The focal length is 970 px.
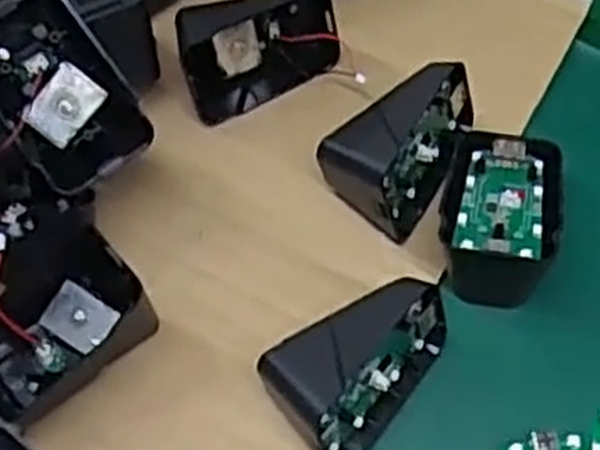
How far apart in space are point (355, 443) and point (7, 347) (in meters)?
0.136

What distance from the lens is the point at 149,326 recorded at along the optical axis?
38.3 centimetres

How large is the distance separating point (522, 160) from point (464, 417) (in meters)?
0.105

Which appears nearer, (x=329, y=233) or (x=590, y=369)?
(x=590, y=369)

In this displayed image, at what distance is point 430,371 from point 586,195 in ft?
0.326

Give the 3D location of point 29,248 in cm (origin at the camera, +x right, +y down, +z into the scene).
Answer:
(-10.3, 0.9, 38.0)

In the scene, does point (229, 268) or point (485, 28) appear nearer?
point (229, 268)

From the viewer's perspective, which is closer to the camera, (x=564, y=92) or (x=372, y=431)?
(x=372, y=431)

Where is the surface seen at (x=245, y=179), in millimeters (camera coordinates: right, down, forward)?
(-23, -20, 418)

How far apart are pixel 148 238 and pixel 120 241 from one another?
0.011 m

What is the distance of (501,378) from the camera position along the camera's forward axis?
360 mm

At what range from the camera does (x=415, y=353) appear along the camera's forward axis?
36.5 centimetres

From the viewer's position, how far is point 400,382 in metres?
0.361

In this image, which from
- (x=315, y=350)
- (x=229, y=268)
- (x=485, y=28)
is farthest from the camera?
(x=485, y=28)

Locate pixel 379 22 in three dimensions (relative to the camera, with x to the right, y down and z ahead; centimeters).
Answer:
(3.6, -9.3, 44.3)

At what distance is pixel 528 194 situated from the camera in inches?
14.66

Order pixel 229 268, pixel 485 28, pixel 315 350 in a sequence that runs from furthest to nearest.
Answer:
1. pixel 485 28
2. pixel 229 268
3. pixel 315 350

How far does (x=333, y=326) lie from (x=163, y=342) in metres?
0.076

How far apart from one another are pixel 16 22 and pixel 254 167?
0.365 ft

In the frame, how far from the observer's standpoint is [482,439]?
0.348 meters

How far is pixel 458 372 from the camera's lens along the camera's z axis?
363 millimetres

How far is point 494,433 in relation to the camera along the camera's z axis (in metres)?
0.349

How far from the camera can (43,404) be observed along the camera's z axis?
0.356m
